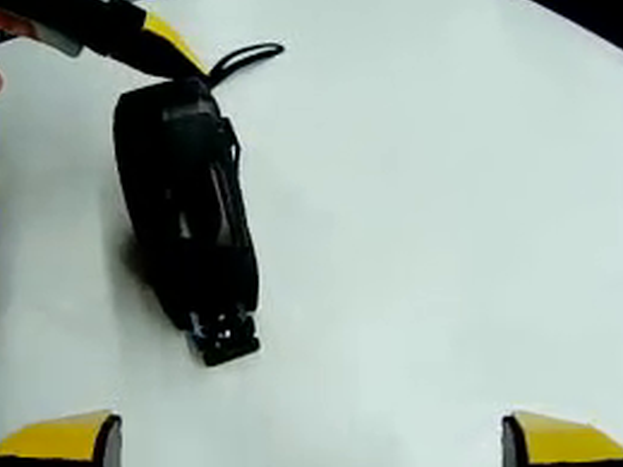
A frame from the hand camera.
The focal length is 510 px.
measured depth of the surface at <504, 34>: 15.9 inches
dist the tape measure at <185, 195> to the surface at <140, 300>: 2.8 inches
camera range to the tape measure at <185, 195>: 7.1 inches
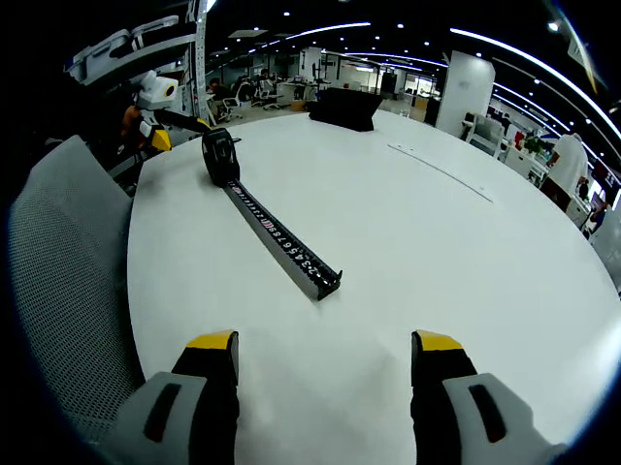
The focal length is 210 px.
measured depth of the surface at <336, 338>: 5.8 inches
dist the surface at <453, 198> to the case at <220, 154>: 15.8 inches
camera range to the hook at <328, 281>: 6.6 inches
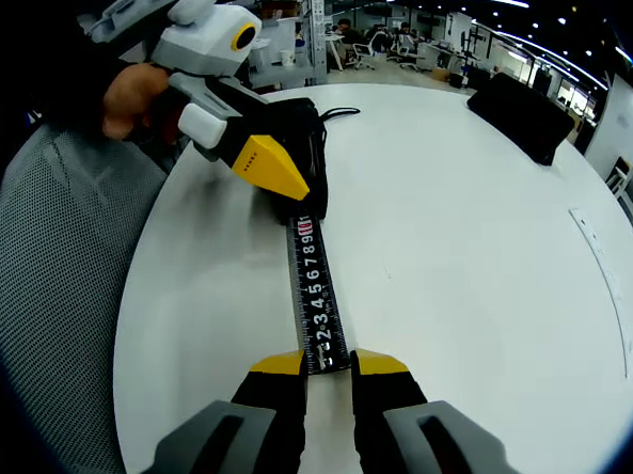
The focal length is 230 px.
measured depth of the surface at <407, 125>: 11.4 inches
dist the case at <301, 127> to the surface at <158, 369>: 8.0 inches
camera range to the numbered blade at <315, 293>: 5.2 inches
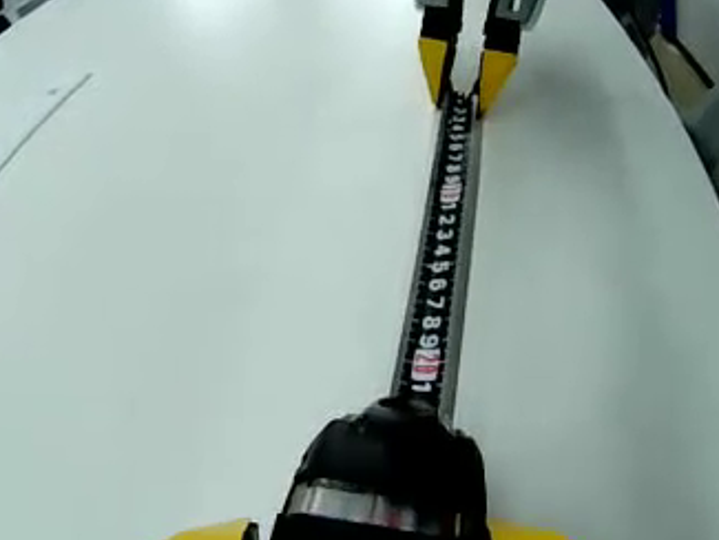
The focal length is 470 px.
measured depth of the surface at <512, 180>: 10.3 inches
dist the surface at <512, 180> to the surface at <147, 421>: 9.1 inches
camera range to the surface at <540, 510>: 5.9 inches
